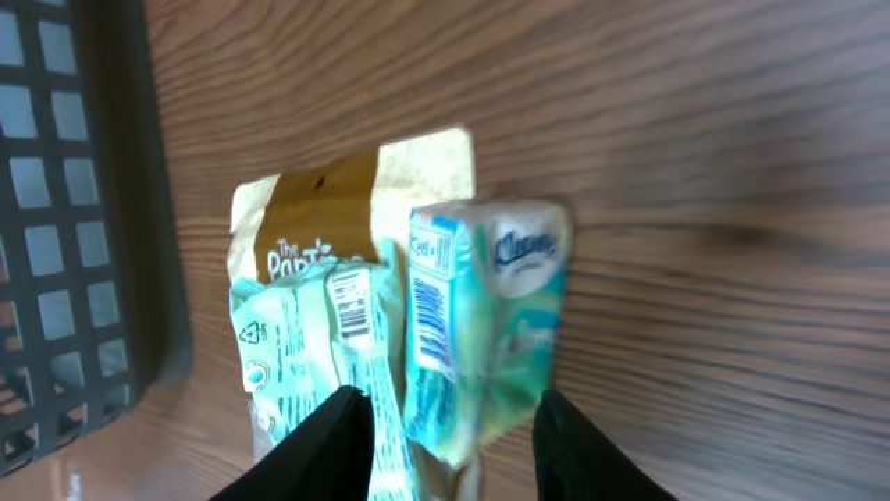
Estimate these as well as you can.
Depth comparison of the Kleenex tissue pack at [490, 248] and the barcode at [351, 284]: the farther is the barcode.
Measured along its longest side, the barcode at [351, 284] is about 24 mm.
